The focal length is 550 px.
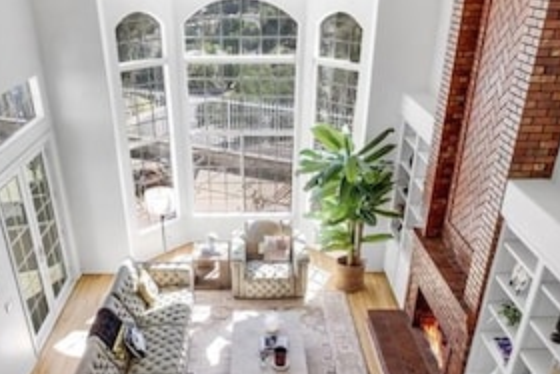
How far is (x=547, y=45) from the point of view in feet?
13.6

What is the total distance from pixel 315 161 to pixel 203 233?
8.92 feet

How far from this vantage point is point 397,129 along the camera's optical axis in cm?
760

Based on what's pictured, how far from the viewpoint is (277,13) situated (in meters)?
7.99

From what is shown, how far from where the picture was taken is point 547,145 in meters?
4.43

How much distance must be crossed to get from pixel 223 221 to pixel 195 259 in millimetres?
1310

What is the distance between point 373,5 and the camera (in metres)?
7.12

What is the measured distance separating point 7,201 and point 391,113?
487 cm

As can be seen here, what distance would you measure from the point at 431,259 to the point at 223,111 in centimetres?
393

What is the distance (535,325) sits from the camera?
4154 mm

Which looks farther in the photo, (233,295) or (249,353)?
(233,295)

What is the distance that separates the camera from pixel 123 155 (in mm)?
7754

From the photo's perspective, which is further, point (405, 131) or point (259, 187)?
point (259, 187)

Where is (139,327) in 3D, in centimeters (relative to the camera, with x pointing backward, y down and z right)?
(-641, 170, -170)

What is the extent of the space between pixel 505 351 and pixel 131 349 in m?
3.78

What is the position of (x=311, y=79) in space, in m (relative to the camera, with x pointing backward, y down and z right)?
(-8.22, -1.54, 0.43)

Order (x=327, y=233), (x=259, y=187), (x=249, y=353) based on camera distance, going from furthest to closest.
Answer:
(x=259, y=187) > (x=327, y=233) > (x=249, y=353)

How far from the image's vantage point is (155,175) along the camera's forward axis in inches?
331

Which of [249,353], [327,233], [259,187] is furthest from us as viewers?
[259,187]

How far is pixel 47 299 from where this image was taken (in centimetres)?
702

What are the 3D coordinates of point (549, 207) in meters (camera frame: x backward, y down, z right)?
(-4.02, 0.16, 1.91)

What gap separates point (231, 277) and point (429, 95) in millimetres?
3625

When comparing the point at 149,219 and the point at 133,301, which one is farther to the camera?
the point at 149,219
